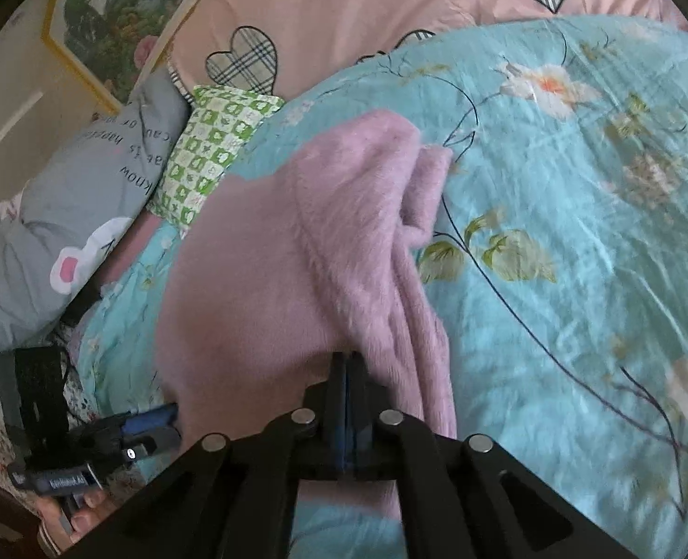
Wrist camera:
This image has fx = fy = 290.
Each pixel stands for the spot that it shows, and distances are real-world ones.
Please determine how far apart the point at x=295, y=372 and the point at x=548, y=101 are.
30.5 cm
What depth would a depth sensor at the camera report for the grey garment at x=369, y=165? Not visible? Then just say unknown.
unknown
which is deeper the point at x=111, y=272 or the fuzzy pink garment at x=302, y=268
Not visible? Then just say unknown.
My answer is the point at x=111, y=272.
Depth to the point at x=262, y=112, please.
Its depth is about 51.9 cm.
